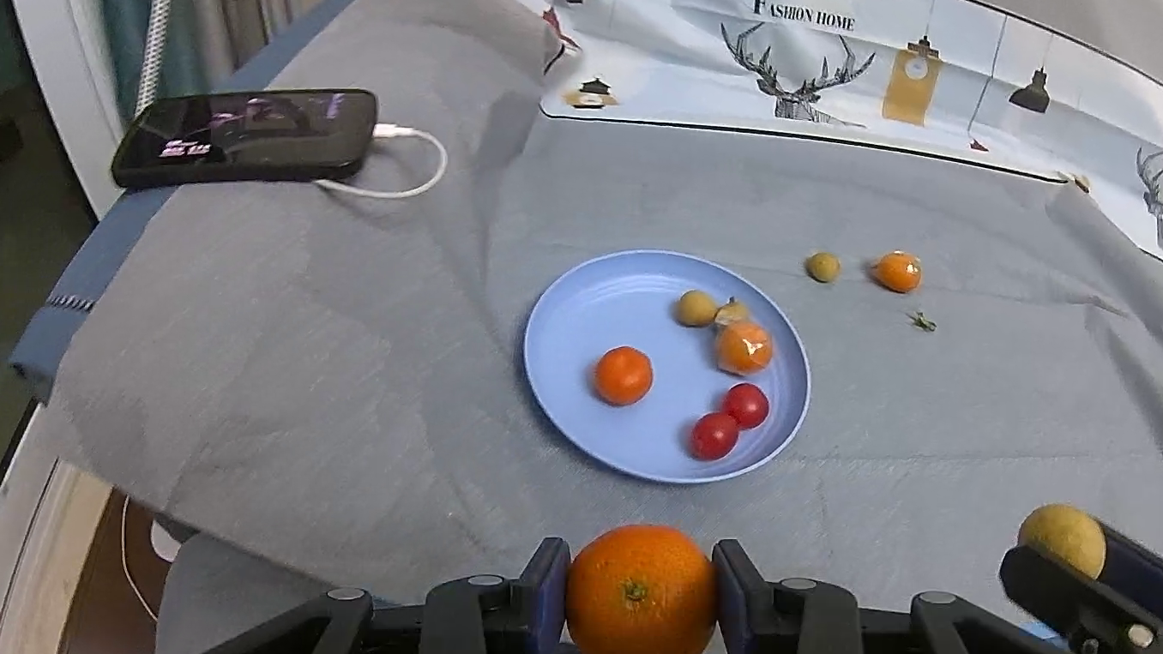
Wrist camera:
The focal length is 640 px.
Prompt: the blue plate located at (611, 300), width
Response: 197 millimeters

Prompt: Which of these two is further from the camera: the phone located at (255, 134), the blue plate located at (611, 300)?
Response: The blue plate

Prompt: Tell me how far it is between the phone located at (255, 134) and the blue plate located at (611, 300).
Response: 277 millimeters

